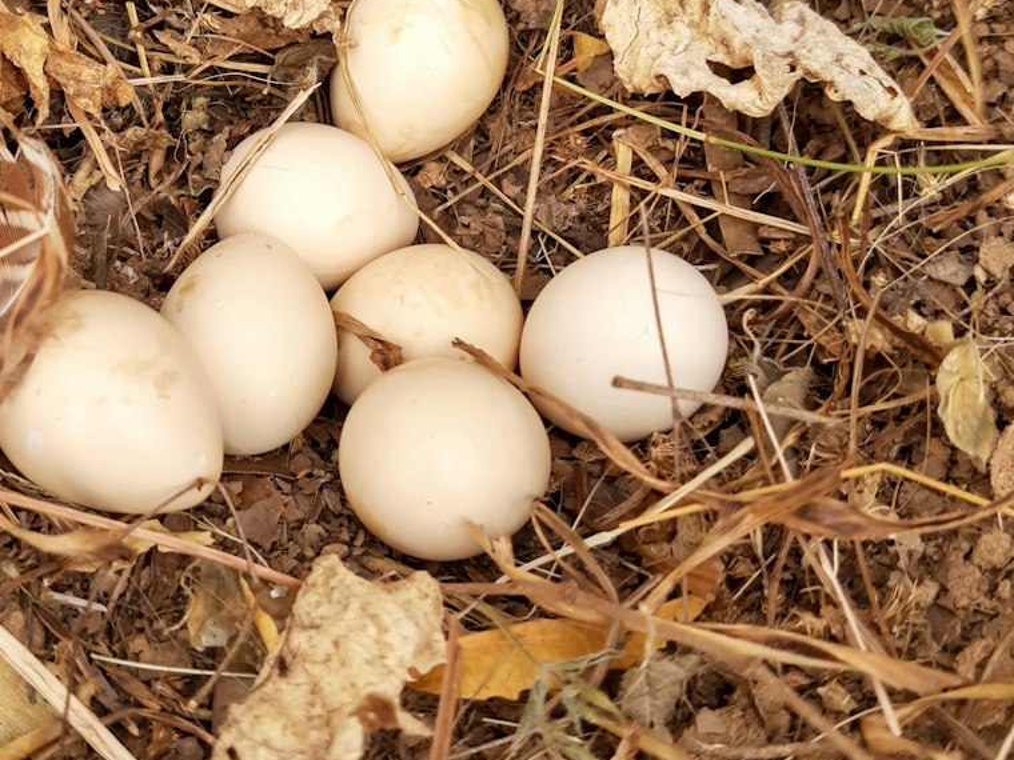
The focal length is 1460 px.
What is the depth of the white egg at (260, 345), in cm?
20.4
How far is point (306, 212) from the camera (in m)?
0.221
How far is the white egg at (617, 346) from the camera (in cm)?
20.6
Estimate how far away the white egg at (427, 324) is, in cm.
21.6
